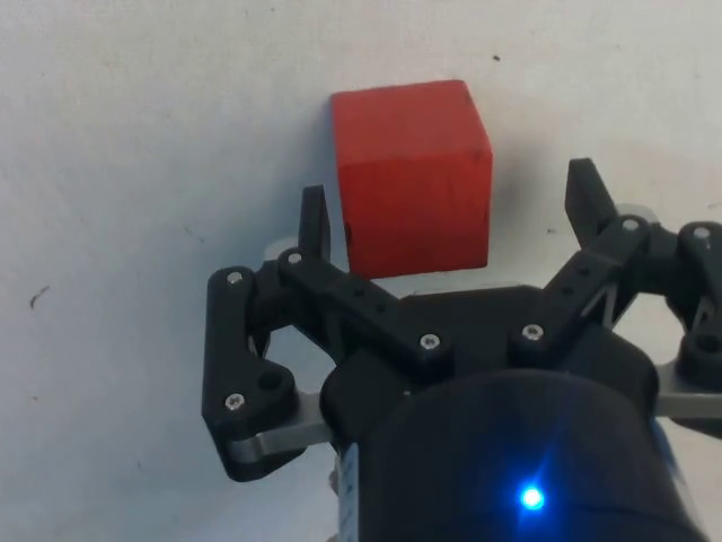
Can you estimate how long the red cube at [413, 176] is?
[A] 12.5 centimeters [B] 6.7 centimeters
B
